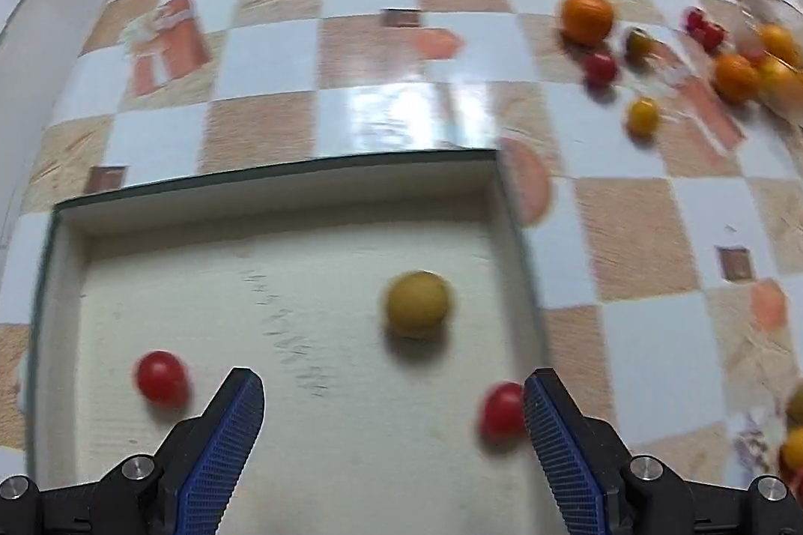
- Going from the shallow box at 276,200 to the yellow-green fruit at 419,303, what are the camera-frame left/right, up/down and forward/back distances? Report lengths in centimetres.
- right 6.1 cm, down 4.2 cm, back 3.0 cm
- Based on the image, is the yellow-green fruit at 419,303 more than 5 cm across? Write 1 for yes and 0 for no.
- 0
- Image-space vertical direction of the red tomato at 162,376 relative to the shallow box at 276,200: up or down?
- down
